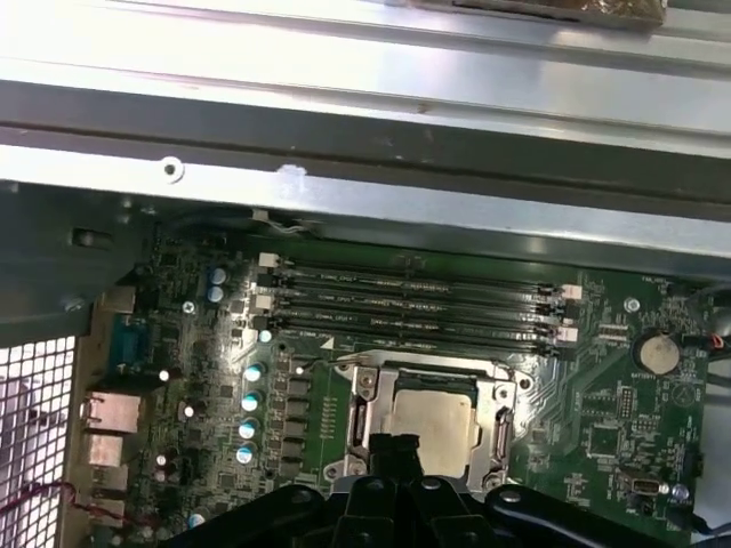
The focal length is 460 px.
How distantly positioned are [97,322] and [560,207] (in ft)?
0.667

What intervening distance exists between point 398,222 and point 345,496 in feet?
0.231

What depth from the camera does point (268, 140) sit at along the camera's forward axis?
84 millimetres

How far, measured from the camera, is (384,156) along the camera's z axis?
3.30 inches

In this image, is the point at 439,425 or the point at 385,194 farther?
the point at 439,425

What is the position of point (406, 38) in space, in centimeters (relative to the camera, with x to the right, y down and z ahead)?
(2.5, -13.9, 26.0)

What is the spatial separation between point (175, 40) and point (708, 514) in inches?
15.74

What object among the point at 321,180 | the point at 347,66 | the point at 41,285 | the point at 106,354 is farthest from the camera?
the point at 347,66

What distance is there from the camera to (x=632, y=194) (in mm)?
85

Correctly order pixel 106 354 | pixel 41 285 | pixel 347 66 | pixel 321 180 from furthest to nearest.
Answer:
pixel 347 66 > pixel 106 354 > pixel 41 285 > pixel 321 180

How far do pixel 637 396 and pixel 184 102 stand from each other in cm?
25.1

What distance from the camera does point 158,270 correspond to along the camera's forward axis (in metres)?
0.233

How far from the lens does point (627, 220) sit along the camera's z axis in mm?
86

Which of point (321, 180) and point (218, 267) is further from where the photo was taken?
point (218, 267)

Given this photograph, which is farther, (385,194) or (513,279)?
(513,279)

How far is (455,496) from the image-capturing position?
0.355 ft

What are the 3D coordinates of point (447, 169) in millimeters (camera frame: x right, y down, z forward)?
(16, -20, 84)

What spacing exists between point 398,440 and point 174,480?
144 mm

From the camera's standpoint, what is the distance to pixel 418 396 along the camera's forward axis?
22.6cm

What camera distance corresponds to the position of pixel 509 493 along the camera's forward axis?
0.351 feet

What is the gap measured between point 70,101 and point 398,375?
18.0 cm

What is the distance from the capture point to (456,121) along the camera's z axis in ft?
0.865

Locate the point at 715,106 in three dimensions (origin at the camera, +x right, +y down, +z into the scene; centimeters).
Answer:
(20.4, -10.0, 25.9)
